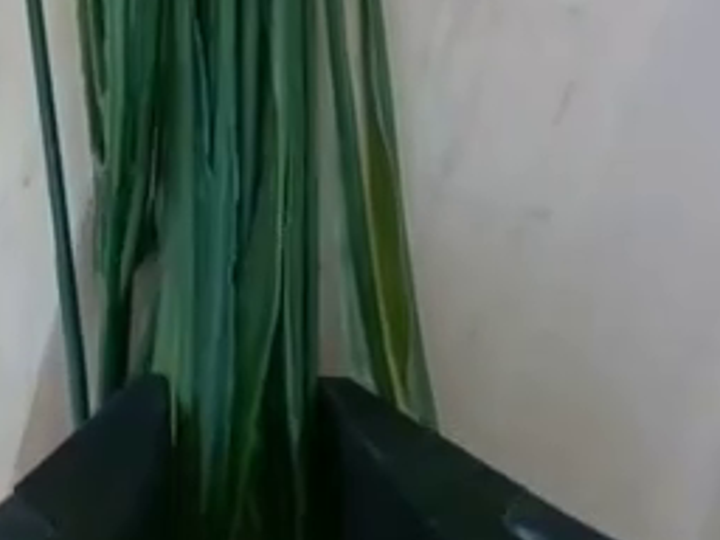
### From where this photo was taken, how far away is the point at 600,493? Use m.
Depth: 0.123 m.

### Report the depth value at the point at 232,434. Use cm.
Somewhere near 10.6 cm.

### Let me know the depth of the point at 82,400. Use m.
Close to 0.126 m.

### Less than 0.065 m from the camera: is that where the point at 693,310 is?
no

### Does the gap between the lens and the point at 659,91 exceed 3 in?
yes

